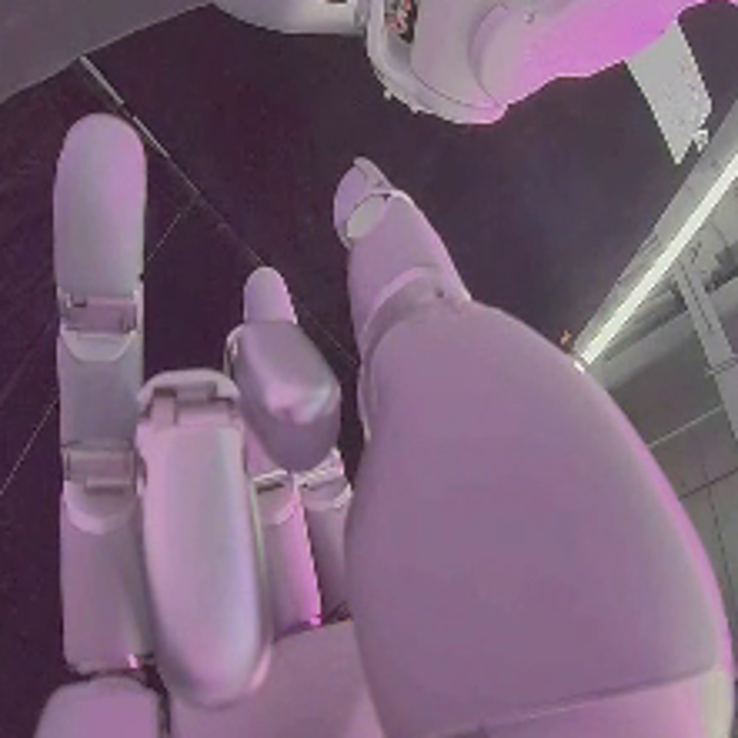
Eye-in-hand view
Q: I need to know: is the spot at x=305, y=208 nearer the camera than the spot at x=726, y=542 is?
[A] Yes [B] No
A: [A] Yes
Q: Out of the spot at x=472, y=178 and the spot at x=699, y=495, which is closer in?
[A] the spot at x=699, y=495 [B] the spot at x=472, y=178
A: [B] the spot at x=472, y=178
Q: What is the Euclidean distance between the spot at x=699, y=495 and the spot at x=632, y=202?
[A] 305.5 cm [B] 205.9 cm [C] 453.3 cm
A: [B] 205.9 cm
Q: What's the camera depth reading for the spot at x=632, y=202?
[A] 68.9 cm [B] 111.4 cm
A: [B] 111.4 cm
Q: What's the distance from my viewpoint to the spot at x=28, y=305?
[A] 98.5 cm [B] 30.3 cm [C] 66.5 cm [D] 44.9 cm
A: [C] 66.5 cm
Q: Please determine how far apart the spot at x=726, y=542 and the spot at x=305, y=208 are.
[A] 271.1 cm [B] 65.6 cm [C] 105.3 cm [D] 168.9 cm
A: [A] 271.1 cm
